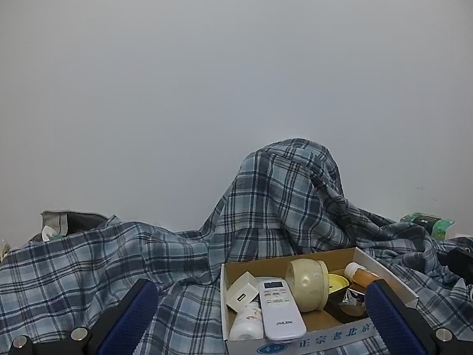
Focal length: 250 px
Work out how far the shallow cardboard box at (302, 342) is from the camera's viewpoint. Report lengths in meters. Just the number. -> 0.237
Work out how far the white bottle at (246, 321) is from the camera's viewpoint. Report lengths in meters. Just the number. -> 0.250
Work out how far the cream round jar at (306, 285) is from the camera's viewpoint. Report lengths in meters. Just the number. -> 0.299
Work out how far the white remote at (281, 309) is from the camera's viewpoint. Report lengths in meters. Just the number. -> 0.263
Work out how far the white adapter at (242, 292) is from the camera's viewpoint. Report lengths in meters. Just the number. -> 0.323
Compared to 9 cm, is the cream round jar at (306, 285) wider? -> No.
